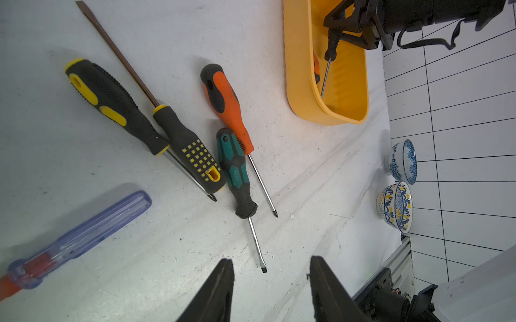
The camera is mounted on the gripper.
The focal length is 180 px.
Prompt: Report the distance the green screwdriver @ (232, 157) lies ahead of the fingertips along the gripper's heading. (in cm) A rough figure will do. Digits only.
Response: 11

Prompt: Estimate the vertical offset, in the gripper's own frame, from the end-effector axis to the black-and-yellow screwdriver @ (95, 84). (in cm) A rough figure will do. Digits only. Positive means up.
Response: +8

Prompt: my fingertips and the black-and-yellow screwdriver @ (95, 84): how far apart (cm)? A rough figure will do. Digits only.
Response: 17

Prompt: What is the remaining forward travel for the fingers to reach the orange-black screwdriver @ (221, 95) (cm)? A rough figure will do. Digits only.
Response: 14

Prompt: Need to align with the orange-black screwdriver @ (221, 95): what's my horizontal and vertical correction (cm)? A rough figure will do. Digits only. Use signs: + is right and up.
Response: [-5, +6]

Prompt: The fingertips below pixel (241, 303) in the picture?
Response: no

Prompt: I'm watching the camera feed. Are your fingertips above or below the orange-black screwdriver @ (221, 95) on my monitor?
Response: below

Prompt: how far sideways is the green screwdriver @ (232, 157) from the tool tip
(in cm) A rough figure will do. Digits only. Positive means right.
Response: -3

